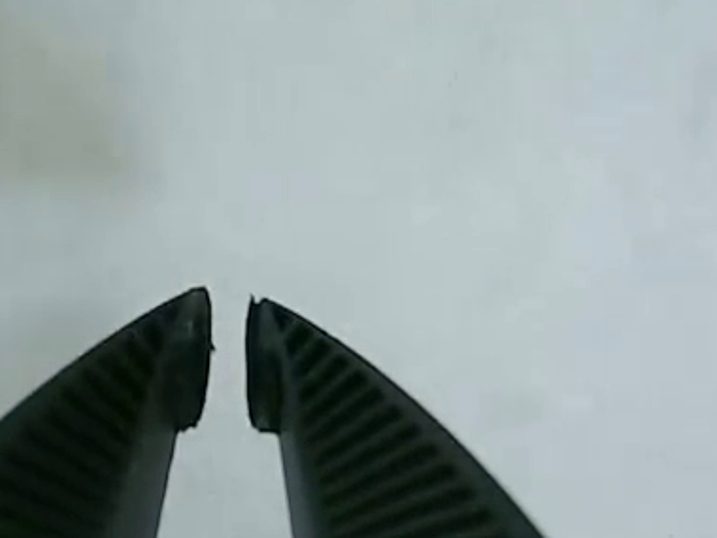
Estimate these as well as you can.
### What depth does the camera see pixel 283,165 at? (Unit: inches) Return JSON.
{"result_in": 6.1}

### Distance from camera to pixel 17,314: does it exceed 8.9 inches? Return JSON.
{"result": false}

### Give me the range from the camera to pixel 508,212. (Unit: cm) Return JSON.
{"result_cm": 17.4}

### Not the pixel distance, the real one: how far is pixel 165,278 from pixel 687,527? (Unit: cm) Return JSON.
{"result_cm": 14.9}

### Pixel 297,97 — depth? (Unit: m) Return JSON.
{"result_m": 0.151}

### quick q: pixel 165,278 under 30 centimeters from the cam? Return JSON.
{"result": true}

